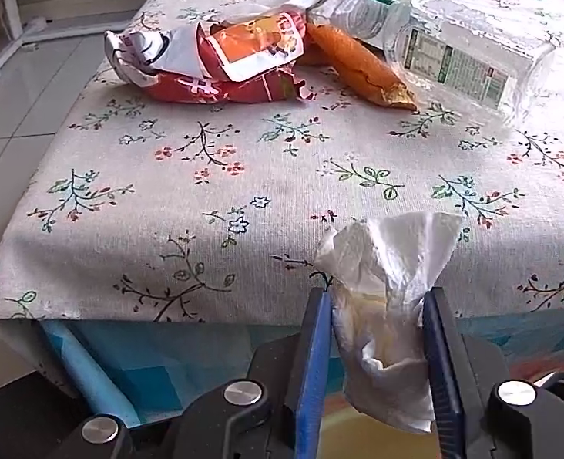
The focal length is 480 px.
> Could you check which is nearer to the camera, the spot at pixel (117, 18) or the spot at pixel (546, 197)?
the spot at pixel (546, 197)
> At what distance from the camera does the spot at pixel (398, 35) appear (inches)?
11.1 inches.
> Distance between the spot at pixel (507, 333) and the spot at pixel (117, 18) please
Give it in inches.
Straight line: 62.3 inches.
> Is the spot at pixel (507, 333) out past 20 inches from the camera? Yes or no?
no
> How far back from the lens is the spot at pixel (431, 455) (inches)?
That's 14.3 inches.
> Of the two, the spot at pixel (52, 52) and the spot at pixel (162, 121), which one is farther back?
That's the spot at pixel (52, 52).
